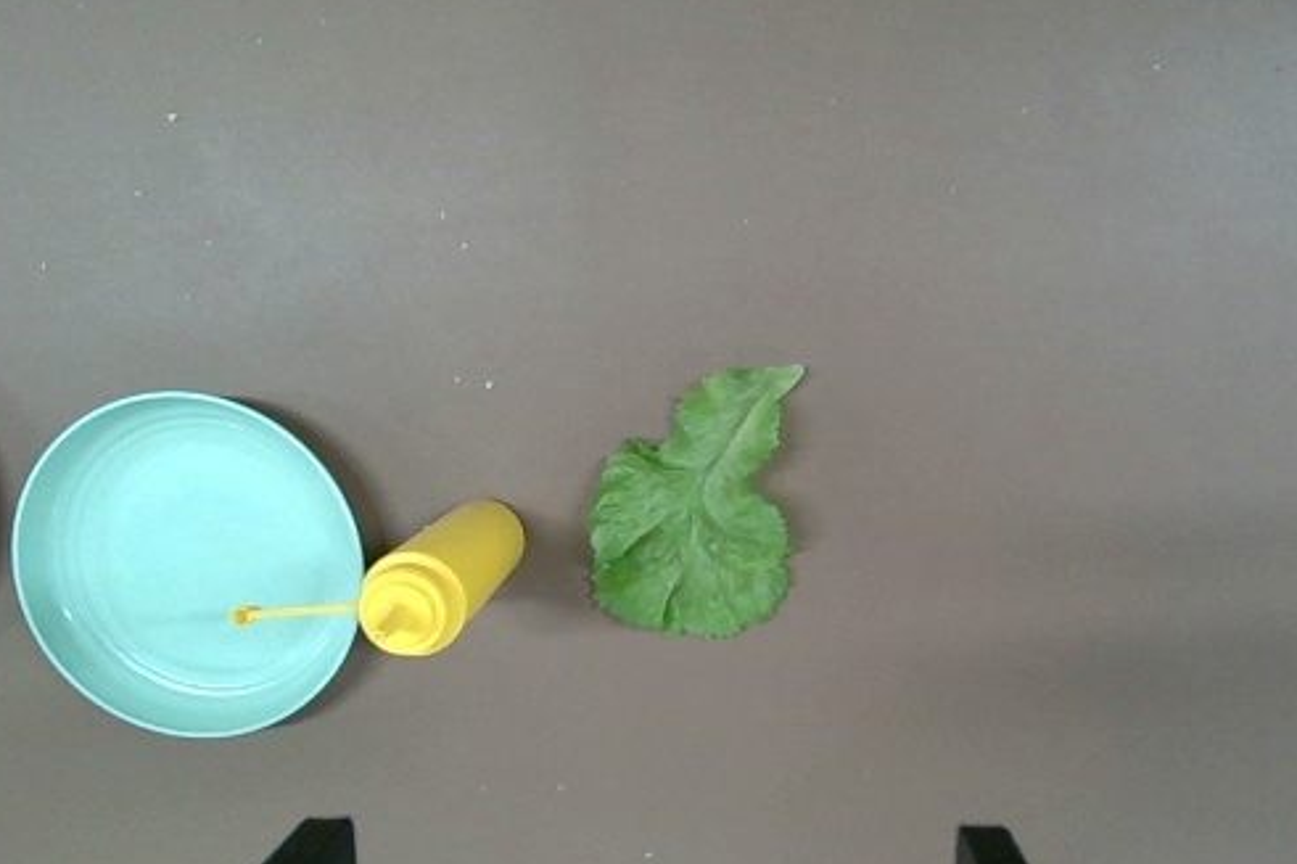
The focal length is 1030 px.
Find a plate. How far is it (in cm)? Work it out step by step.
Position in the image: (173, 511)
Opposite edges: (188, 395), (188, 735)
Size in pixels = 735 - 395 = 340 px
Actual size ≈ 19.6 cm
Distance from the camera = focal length × actual size / size in pixels = 1030 × 19.6 / 340 = 59.4 cm
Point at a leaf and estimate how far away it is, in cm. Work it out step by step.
Position in the image: (688, 545)
Opposite edges: (684, 632), (700, 381)
Size in pixels = √((700 - 684)² + (632 - 381)²) = 252 px
Actual size ≈ 14.4 cm
Distance from the camera = focal length × actual size / size in pixels = 1030 × 14.4 / 252 = 58.9 cm
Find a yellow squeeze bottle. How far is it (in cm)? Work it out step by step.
Position in the image: (429, 585)
Opposite edges: (408, 543), (477, 612)
Size in pixels = √((477 - 408)² + (612 - 543)²) = 98 px
Actual size ≈ 4.4 cm
Distance from the camera = focal length × actual size / size in pixels = 1030 × 4.4 / 98 = 46.2 cm
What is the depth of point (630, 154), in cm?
55.4
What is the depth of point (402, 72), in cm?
54.9
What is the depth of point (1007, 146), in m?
0.550
